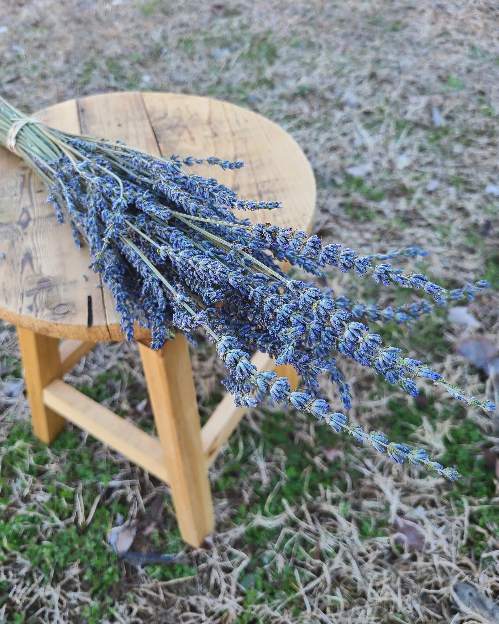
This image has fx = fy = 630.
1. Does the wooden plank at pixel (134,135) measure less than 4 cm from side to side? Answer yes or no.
No.
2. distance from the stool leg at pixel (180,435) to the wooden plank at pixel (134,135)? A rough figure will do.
Around 29 cm.
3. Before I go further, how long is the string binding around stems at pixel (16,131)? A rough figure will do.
Around 3 cm.
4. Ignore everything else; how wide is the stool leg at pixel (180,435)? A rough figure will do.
Around 4 cm.
